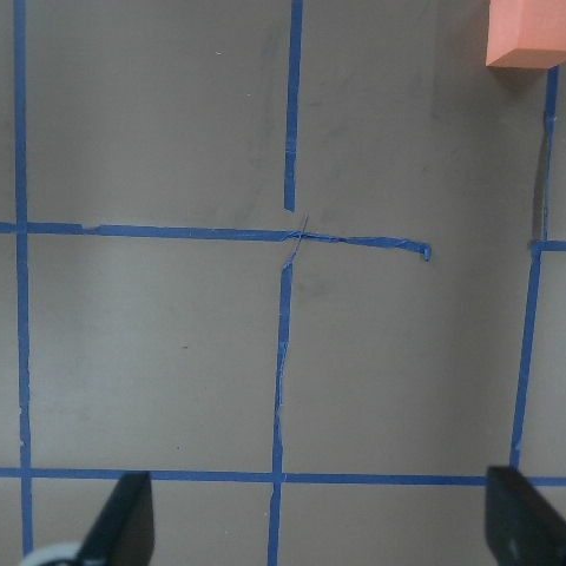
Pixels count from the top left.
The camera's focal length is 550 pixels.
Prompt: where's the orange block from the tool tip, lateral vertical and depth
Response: 195 mm right, 228 mm up, 305 mm forward

